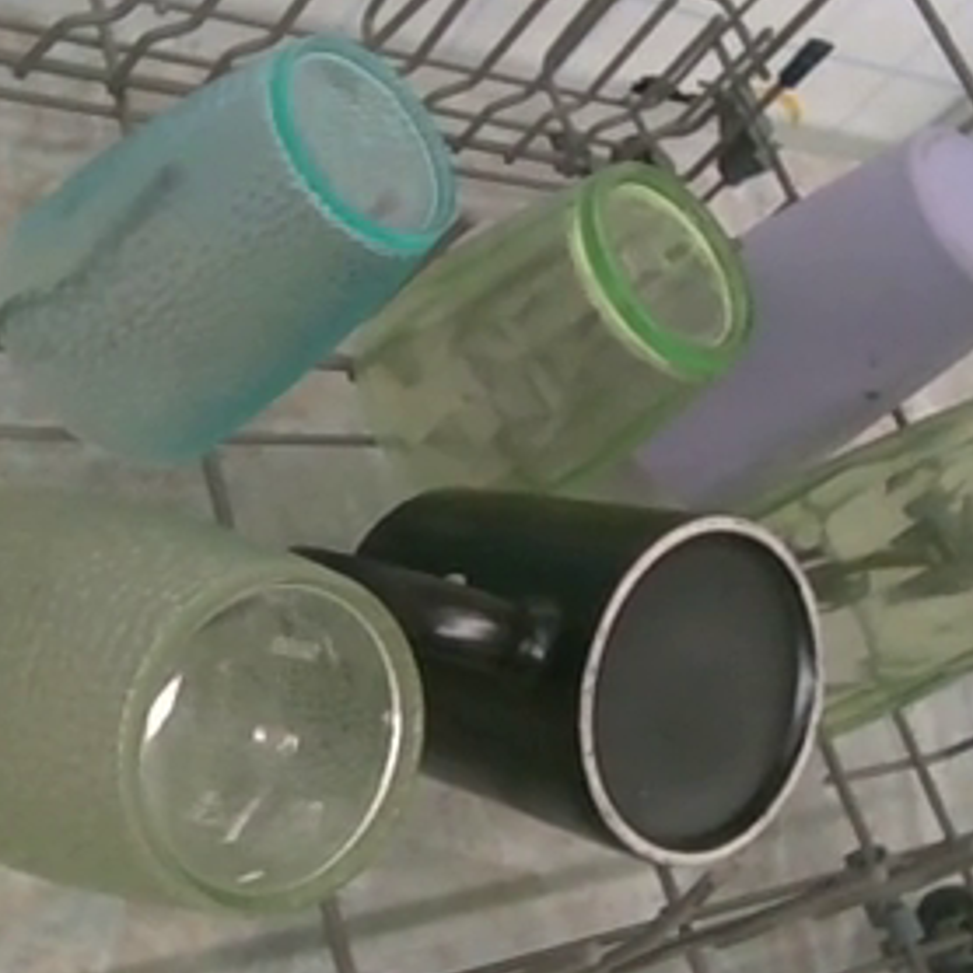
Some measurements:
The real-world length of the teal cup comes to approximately 117 millimetres.
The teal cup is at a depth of 298 millimetres.
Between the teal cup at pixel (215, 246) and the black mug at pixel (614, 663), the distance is 124 millimetres.
